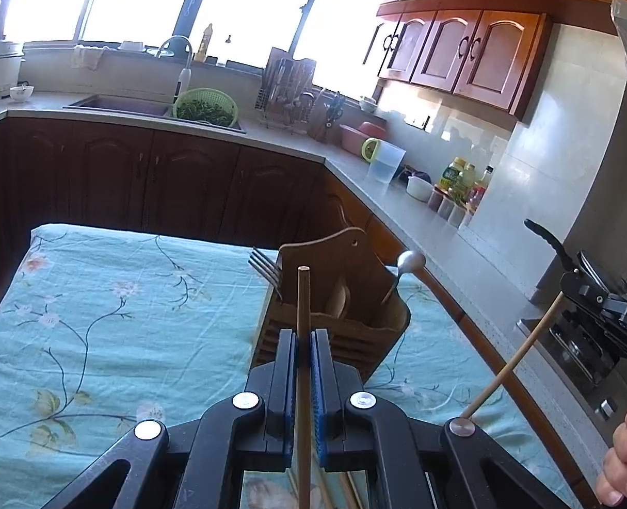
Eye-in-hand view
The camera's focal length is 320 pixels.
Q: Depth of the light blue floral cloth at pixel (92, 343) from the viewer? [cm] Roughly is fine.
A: 31 cm
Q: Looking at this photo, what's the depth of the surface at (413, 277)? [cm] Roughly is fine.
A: 76 cm
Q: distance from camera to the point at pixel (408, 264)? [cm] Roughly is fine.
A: 38 cm
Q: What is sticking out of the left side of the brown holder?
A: A fork
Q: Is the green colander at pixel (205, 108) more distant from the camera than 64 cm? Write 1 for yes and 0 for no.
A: 1
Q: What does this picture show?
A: A gripper holds a wooden stick in a kitchen, in front of a cloth-covered surface with a brown utensil holder on it.
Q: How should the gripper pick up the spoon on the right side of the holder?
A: Grip it by the handle just below the bowl and lift it straight up out of the holder.
